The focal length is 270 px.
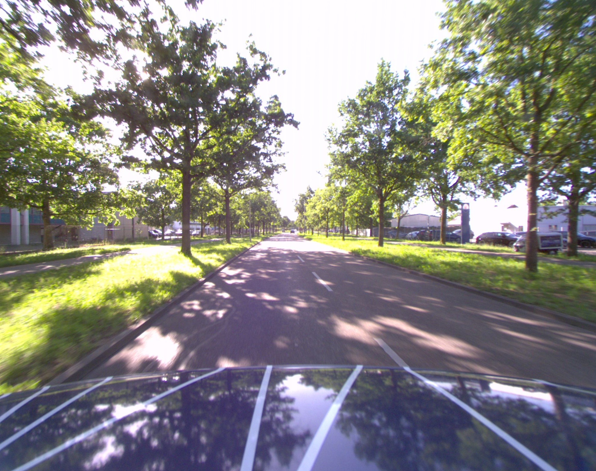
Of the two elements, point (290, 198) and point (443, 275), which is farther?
point (290, 198)

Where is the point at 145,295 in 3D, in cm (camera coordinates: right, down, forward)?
(-366, 144, 601)

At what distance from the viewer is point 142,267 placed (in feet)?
34.9

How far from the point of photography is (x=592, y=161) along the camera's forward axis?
371 inches

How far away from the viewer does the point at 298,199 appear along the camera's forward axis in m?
64.9

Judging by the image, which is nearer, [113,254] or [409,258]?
[409,258]

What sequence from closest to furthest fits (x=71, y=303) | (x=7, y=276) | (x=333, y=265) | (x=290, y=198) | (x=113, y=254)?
(x=71, y=303)
(x=7, y=276)
(x=333, y=265)
(x=113, y=254)
(x=290, y=198)

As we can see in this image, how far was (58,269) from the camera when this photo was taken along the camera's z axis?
9.59 metres

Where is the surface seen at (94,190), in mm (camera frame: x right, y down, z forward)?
(-15470, -3420, 18581)

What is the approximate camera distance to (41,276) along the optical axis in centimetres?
761

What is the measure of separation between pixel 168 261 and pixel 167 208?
29156mm

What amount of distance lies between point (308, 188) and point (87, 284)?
2431 inches

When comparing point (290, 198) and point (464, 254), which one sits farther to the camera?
point (290, 198)

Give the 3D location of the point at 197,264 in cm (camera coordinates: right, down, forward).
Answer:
(-429, 123, 1094)

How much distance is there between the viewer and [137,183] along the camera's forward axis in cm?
3671

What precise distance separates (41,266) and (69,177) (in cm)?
758

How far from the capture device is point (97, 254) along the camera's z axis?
561 inches

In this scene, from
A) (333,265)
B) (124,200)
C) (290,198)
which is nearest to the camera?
(333,265)

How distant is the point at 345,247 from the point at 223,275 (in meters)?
13.6

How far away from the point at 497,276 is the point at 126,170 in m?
15.1

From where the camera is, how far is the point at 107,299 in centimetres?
568

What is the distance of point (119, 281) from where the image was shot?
8141mm

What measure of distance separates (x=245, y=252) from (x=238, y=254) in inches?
86.0
